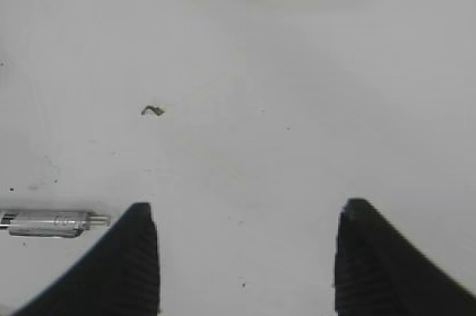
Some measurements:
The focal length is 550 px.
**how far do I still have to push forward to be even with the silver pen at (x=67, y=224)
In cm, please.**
17.4 cm

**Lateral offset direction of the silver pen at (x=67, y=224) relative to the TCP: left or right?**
Left

